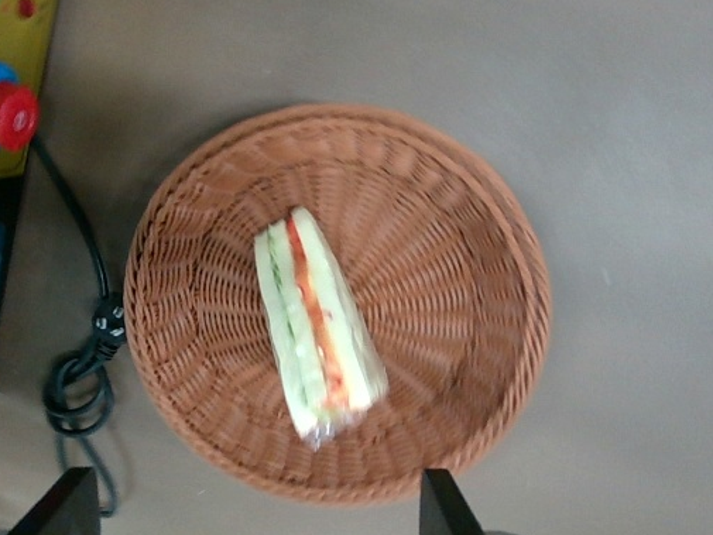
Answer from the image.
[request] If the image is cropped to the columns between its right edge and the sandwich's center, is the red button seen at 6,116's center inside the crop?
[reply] no
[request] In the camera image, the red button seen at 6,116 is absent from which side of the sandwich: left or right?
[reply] right
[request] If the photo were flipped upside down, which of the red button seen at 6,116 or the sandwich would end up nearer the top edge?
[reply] the sandwich
